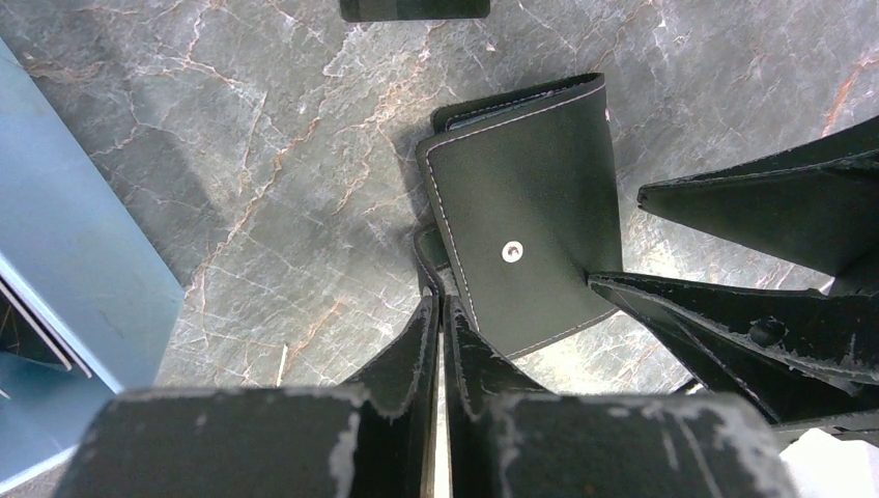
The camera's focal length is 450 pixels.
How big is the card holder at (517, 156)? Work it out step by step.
Physical size: about 10.7 cm
Opposite edges: (504, 95), (561, 337)
Size in pixels = sqrt((561 - 504)^2 + (337 - 95)^2) = 249 px
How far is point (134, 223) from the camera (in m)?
0.146
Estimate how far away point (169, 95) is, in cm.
14.1
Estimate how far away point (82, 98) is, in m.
0.134
